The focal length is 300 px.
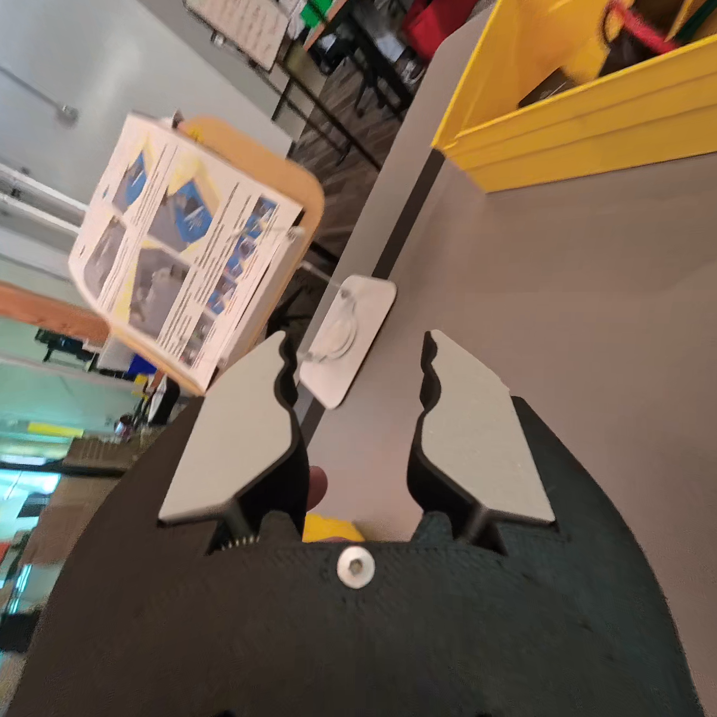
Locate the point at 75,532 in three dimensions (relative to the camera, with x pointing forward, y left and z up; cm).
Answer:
(247.9, 232.8, -143.6)

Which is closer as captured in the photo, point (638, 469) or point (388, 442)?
point (638, 469)

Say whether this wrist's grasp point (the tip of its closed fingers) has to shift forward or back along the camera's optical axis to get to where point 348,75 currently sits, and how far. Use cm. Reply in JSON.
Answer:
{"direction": "forward", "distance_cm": 344.6}

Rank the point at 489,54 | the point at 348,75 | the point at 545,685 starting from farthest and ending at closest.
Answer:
the point at 348,75 > the point at 489,54 > the point at 545,685

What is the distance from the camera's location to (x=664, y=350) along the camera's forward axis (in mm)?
219

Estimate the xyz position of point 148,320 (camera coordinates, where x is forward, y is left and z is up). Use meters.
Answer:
(0.438, 0.306, 0.055)

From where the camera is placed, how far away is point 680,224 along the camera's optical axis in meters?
0.236

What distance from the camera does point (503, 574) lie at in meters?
0.048

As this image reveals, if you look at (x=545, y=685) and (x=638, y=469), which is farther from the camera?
(x=638, y=469)

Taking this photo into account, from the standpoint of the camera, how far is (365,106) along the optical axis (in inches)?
112.17

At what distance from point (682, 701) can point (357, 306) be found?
0.505 metres

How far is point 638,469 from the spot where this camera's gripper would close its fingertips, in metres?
0.224

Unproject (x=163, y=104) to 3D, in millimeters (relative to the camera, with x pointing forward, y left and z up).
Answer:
(3396, 2207, 2873)

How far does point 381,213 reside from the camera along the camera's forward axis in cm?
57.7

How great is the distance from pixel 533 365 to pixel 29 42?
5.052 m

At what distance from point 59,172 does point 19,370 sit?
2307 millimetres

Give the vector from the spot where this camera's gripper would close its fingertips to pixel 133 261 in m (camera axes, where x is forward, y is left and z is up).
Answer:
(0.288, 0.323, 0.129)

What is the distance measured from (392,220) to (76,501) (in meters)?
3.342

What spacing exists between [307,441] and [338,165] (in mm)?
3051

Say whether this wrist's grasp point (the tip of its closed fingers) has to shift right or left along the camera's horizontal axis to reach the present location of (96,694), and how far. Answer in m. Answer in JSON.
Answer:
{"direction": "left", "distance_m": 0.033}

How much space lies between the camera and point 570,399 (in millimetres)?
252

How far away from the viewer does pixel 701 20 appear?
0.845ft

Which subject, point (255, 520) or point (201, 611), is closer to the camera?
point (201, 611)

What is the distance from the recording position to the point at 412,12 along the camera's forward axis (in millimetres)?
2002

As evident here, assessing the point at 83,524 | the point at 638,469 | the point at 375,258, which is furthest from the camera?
the point at 83,524

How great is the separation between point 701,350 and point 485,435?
241 mm

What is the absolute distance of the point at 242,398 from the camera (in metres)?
0.088
